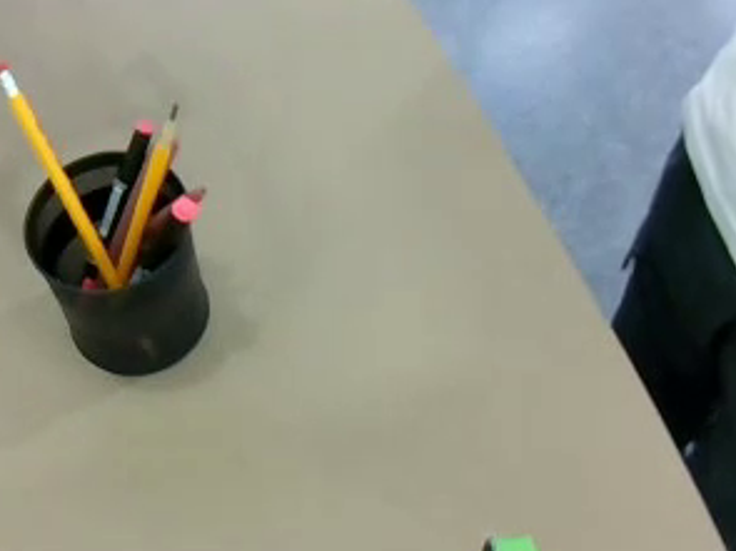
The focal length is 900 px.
Say whether the point at (467, 26) sits closer to the lens than the pen holder at (125, 297) does.
no
What distance separates the pens at (130, 158) from the camera?
42.6cm
distance camera the point at (183, 499)
45.5cm
More than 40cm between the camera and the point at (460, 105)?
yes
